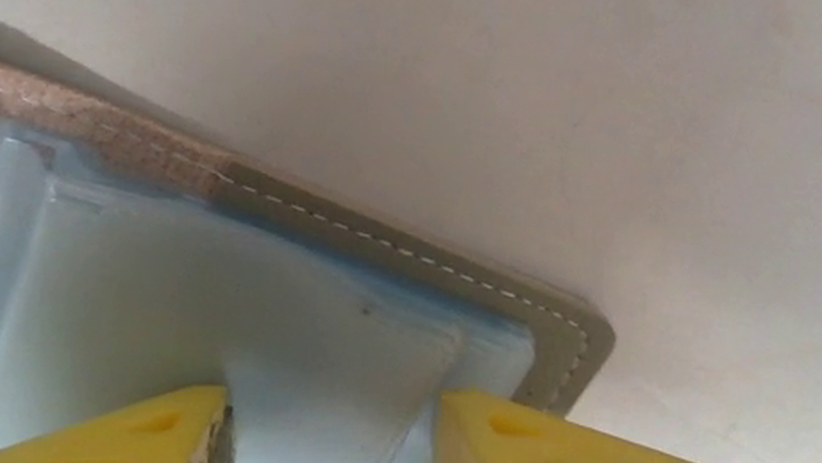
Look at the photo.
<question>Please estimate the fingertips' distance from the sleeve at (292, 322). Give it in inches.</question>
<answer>0.6 inches.</answer>
